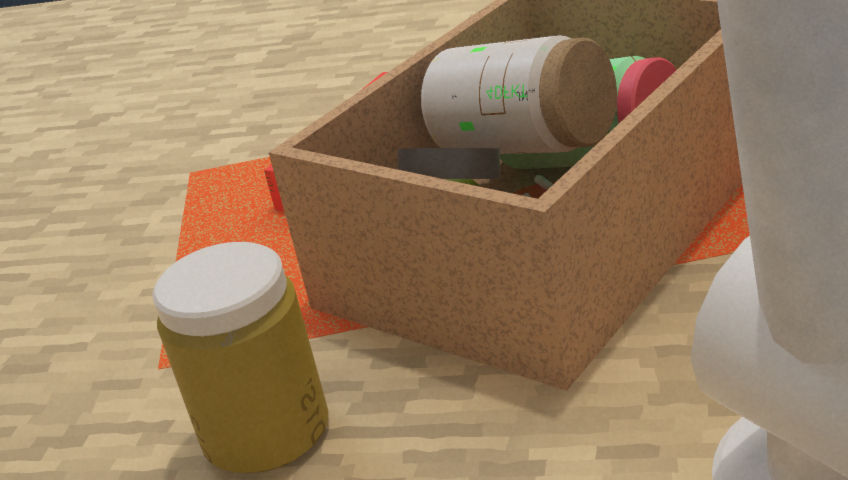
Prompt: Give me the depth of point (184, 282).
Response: 570 mm

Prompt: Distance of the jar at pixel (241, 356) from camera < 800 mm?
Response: Yep

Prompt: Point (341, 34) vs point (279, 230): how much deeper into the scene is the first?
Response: 344 mm

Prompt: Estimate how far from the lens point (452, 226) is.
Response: 603 mm

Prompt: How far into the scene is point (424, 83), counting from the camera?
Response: 740 mm

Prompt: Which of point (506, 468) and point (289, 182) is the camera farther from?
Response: Point (289, 182)

